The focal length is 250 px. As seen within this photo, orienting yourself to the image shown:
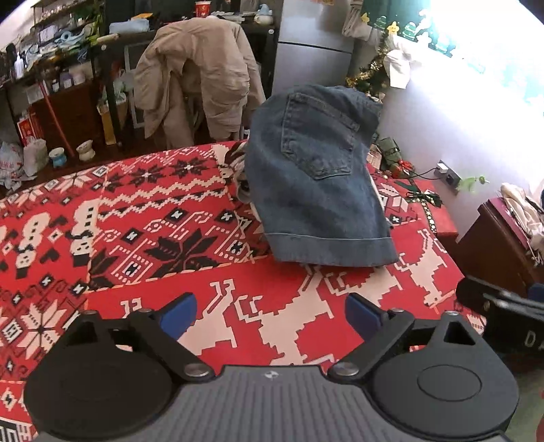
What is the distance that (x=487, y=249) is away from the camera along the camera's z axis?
0.53 meters

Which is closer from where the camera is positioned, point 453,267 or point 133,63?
point 453,267

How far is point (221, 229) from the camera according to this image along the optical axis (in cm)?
35.0

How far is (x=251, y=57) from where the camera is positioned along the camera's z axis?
2.700 ft

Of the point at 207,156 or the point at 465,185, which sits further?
the point at 465,185

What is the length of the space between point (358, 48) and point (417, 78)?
0.51 meters

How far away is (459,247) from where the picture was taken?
2.102 ft

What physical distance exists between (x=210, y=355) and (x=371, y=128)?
14.99 inches

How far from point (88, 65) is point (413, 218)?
180.8cm

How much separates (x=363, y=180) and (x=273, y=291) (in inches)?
8.20

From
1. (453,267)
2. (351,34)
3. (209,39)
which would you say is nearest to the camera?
(453,267)

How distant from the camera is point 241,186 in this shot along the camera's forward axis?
0.37m

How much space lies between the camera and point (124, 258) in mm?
299

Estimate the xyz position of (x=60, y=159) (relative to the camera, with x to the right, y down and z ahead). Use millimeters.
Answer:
(-1418, -522, 1194)

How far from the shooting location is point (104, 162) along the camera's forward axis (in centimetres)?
125.4

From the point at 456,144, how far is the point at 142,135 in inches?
72.79

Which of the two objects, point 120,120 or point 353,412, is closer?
point 353,412

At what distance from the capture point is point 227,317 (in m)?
0.27

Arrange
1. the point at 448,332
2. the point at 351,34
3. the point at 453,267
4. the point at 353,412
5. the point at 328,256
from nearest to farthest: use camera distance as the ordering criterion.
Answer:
the point at 353,412, the point at 448,332, the point at 328,256, the point at 453,267, the point at 351,34

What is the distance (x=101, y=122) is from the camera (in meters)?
1.25

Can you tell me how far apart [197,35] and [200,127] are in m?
0.51

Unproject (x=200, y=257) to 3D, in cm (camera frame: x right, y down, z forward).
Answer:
(-9.1, 2.7, 31.5)

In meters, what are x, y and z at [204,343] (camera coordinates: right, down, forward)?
(-0.071, 0.112, 0.242)
